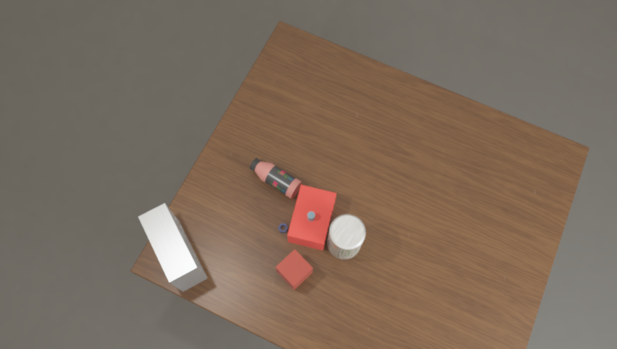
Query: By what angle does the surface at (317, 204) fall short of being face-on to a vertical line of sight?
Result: approx. 0 deg
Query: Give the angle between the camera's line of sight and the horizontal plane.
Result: approx. 69 deg
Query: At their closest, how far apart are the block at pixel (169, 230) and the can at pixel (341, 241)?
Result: approx. 27.1 cm
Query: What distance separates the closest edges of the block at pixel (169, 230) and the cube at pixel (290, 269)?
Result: approx. 15.0 cm
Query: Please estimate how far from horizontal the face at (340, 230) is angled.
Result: approx. 0 deg
